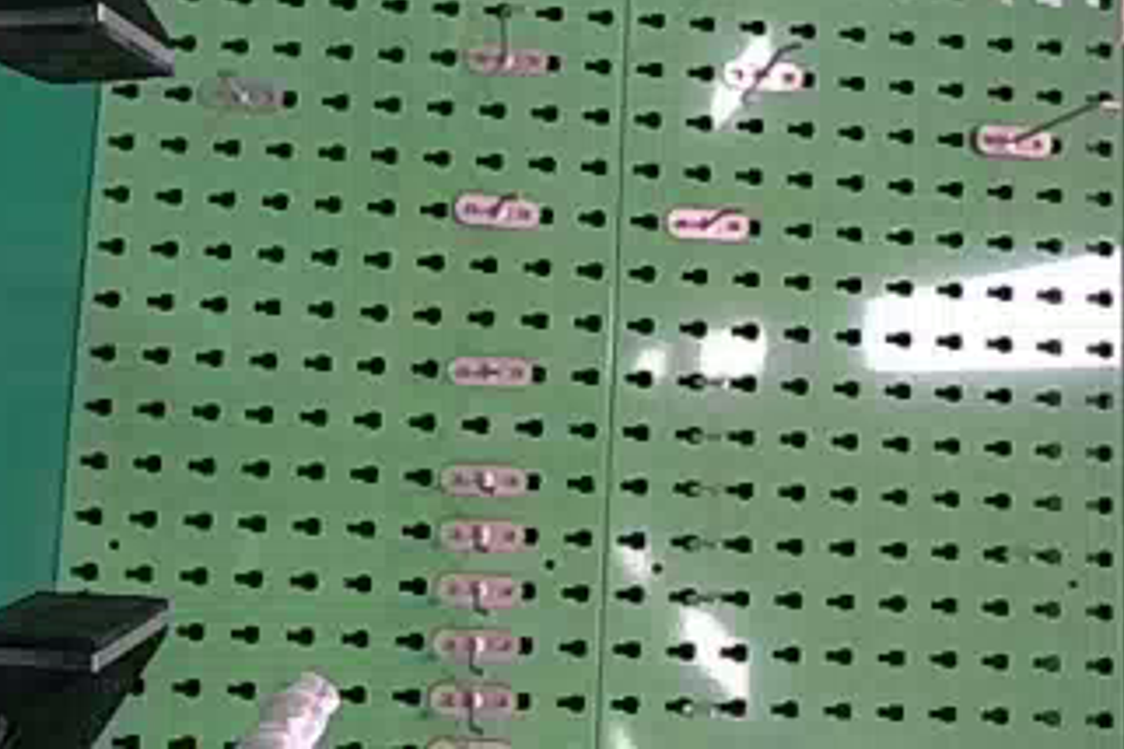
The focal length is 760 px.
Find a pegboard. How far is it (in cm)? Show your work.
Position in the image: (807, 428)
Opposite edges: (82, 329), (1115, 329)
Apparent size = 1115 − 82 = 1033 px
True size ≈ 98.4 cm
Depth = focal length × true size / apparent size = 760 × 98.4 / 1033 = 72.4 cm
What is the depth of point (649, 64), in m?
0.733
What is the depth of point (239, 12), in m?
0.722
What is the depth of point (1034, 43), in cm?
74.7
